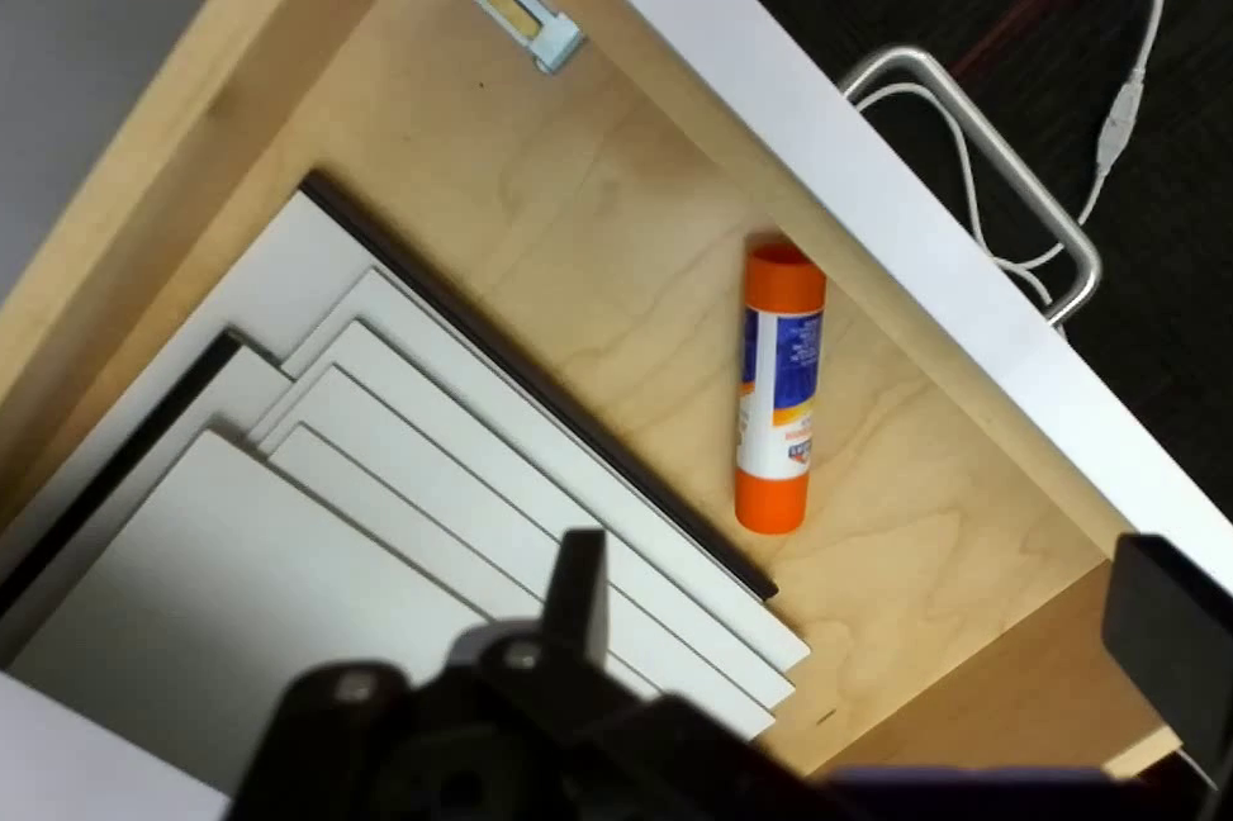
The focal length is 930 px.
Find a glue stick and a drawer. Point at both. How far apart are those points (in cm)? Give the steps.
Glue stick: pixel (783, 283), depth: about 30.0 cm
Drawer: pixel (581, 185), depth: about 30.5 cm
Offset across the image: about 7.4 cm
Depth offset = 30.5 - 30.0 = 0.5 cm
Distance = sqrt(offset across the image^2 + depth offset^2) = sqrt(7.4^2 + 0.5^2) = 7.4 cm
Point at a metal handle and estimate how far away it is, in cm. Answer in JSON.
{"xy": [907, 58], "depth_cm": 26.9}
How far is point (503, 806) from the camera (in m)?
0.116
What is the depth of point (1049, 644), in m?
0.380
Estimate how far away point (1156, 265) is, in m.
1.087
